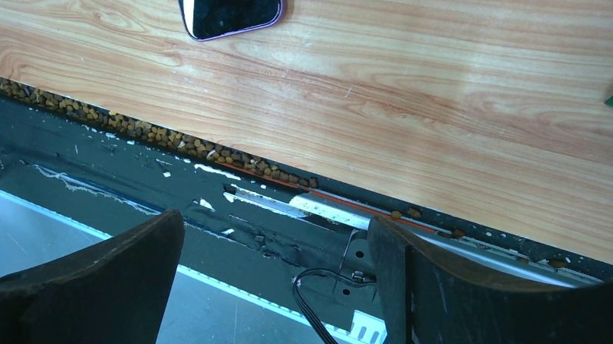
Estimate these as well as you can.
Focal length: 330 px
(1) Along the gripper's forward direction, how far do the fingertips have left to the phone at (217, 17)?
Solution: 12.8 centimeters
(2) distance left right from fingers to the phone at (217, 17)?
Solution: Left: 3.8 centimeters
